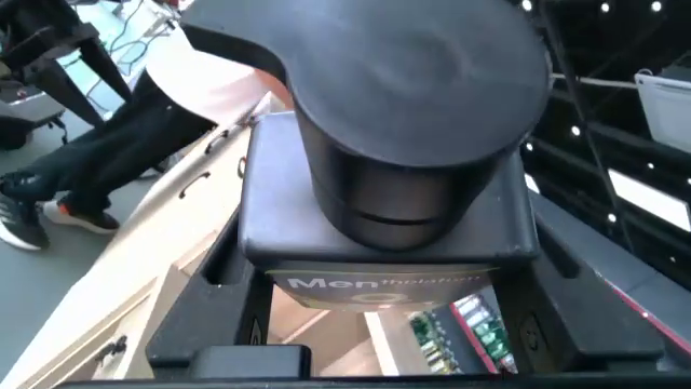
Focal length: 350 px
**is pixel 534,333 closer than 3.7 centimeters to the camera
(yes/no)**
No

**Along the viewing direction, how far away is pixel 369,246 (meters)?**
0.070 meters

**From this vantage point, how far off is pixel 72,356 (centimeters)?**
75.0 centimeters

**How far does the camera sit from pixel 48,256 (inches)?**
52.6 inches

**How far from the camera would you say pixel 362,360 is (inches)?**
32.0 inches

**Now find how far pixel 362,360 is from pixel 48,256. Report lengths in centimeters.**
129.7 centimeters

